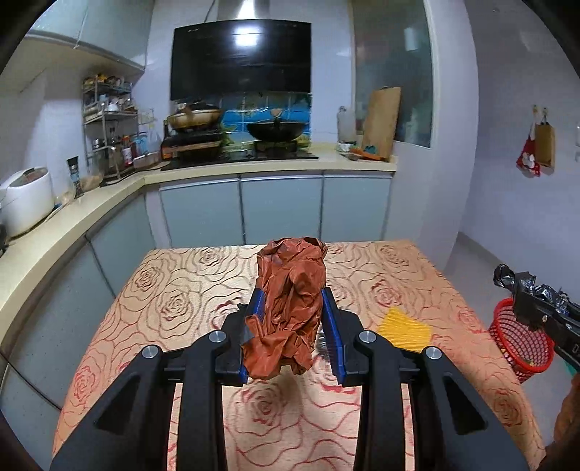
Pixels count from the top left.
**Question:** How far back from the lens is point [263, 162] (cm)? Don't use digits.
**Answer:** Ninety centimetres.

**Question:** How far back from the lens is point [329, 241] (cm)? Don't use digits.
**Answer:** One hundred thirteen centimetres.

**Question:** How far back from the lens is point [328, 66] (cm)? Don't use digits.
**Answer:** One hundred fourteen centimetres.

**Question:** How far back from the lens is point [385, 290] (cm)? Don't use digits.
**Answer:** Thirty-six centimetres.

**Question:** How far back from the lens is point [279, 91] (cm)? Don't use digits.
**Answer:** One hundred twelve centimetres.

